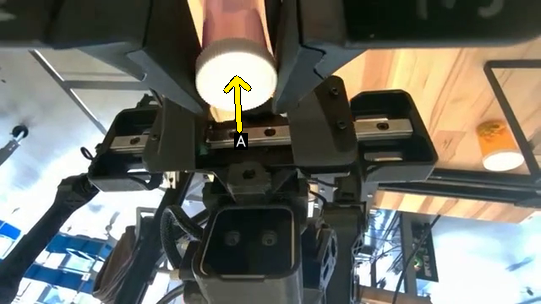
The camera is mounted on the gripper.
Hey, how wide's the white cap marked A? 0.024 m
